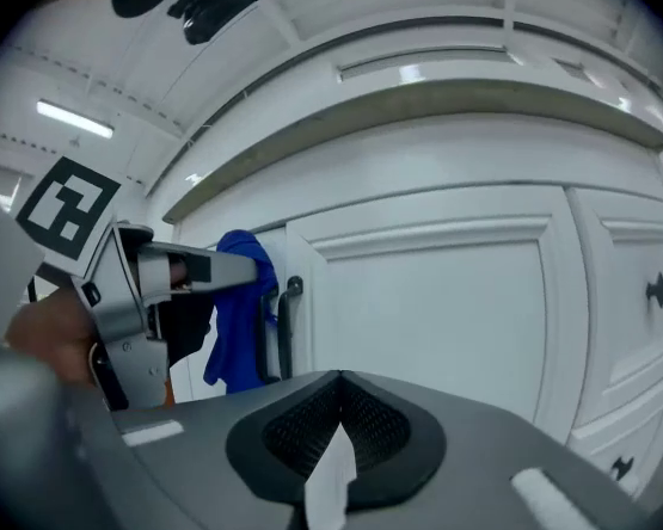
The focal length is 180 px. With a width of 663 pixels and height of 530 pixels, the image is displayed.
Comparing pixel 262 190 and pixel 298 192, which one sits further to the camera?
pixel 262 190

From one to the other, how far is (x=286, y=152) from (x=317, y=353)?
0.766ft

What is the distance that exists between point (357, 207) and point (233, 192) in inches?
7.91

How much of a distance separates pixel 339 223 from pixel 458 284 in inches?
4.54

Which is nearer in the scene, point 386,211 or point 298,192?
point 386,211

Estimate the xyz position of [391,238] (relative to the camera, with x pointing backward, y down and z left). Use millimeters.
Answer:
(-147, -23, -50)

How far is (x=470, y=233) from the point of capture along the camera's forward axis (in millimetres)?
121

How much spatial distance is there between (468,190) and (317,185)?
14.6 cm

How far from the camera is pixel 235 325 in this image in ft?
0.53

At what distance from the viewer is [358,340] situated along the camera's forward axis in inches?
5.76

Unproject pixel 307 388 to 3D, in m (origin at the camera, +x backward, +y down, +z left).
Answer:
(-0.082, 0.064, 0.013)

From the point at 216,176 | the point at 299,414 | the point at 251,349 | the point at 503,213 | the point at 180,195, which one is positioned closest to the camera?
the point at 299,414

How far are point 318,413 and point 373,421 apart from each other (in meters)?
0.03

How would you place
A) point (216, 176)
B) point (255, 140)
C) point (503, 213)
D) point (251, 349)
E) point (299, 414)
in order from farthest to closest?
point (216, 176) → point (255, 140) → point (251, 349) → point (503, 213) → point (299, 414)

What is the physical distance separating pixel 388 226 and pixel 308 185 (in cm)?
10.1

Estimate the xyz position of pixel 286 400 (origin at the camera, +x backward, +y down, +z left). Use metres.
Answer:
(-0.069, 0.061, 0.022)

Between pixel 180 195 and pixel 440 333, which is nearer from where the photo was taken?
pixel 440 333

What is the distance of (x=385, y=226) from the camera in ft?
0.49

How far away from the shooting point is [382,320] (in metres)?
0.14

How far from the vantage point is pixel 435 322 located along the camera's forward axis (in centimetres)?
12.4

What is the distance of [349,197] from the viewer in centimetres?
16.9

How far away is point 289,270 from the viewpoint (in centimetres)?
18.3

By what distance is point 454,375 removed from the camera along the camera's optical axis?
109mm
